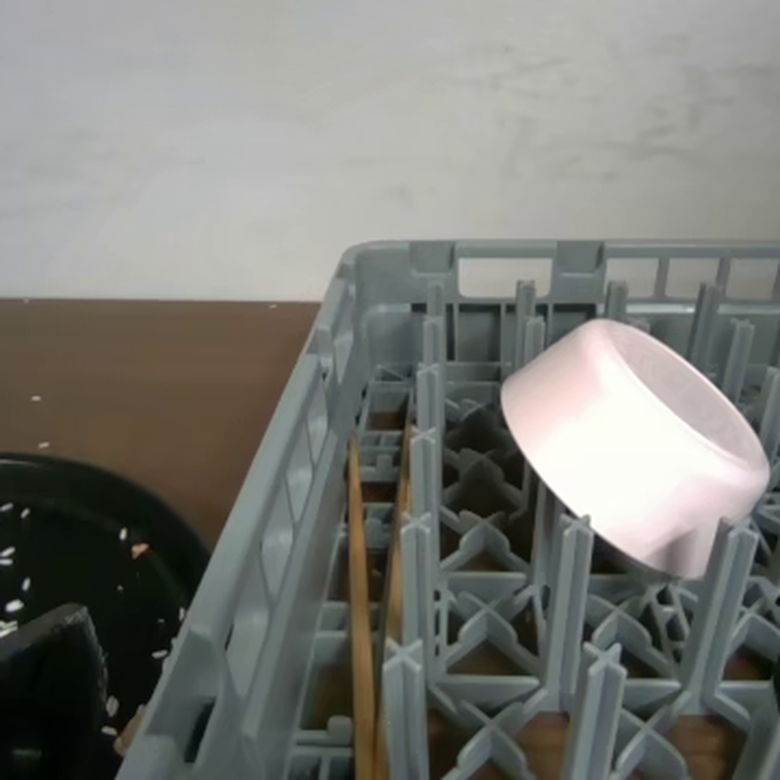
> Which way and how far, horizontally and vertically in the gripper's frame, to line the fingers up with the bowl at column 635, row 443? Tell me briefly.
The gripper should go 76 mm right and 57 mm down.
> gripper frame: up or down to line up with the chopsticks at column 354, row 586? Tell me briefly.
The gripper should go down.
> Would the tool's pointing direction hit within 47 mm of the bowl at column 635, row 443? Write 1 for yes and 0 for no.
0
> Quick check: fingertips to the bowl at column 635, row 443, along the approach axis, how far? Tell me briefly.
The bowl at column 635, row 443 is 159 mm ahead.
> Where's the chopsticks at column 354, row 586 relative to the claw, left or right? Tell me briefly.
Left, no doubt.
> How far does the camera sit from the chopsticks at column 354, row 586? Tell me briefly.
I'd say 311 mm.
